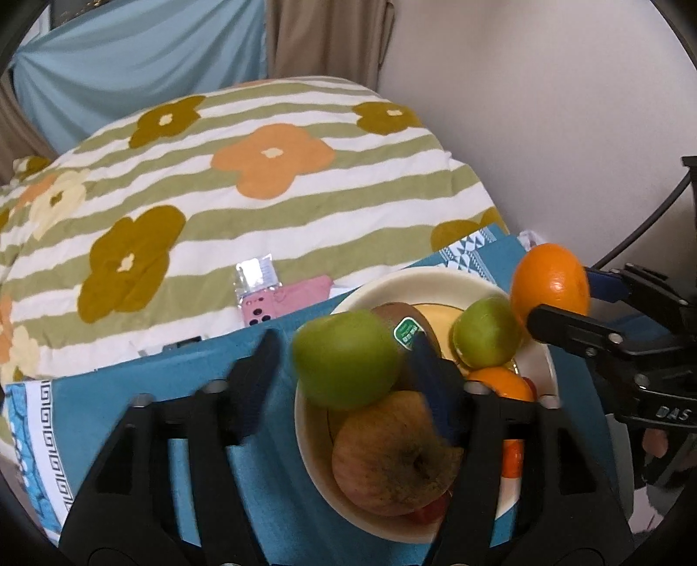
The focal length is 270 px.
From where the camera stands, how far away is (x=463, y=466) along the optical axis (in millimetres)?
45

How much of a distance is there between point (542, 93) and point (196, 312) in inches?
36.46

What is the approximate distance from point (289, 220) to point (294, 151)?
213 millimetres

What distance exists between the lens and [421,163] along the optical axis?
1.971ft

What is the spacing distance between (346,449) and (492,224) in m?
0.285

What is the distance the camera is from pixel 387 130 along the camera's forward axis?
682mm

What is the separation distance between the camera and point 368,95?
2.786ft

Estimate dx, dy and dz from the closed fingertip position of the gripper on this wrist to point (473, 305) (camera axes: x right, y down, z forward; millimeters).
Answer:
(91, -7, 45)

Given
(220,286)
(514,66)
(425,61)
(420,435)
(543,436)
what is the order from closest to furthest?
(543,436) → (420,435) → (220,286) → (514,66) → (425,61)

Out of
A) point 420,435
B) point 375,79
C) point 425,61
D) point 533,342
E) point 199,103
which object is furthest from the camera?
point 375,79

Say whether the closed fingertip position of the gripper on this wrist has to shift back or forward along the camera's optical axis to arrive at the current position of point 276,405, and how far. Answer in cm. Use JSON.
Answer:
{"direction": "forward", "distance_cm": 3.0}

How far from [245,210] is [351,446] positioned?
18.73 inches

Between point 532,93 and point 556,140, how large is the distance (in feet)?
0.491

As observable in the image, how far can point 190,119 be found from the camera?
2.069 feet

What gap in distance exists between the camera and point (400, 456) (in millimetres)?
94

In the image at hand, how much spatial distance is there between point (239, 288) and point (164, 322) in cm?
13.6

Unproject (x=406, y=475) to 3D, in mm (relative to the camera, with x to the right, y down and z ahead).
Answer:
(27, 93, 91)

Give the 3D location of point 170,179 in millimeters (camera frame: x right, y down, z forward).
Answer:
(-404, -200, 497)

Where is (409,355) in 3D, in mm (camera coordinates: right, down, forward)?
(26, 37, 106)

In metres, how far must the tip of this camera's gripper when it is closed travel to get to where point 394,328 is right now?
0.039

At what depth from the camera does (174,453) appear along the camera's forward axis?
0.126 meters

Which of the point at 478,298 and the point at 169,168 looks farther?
the point at 169,168

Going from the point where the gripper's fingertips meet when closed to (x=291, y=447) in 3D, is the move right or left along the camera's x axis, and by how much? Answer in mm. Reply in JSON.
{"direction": "left", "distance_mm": 36}

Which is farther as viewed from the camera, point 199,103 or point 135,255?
point 199,103

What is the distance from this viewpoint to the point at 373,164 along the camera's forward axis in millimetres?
600

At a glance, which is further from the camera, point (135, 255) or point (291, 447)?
point (135, 255)

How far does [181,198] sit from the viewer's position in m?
0.472
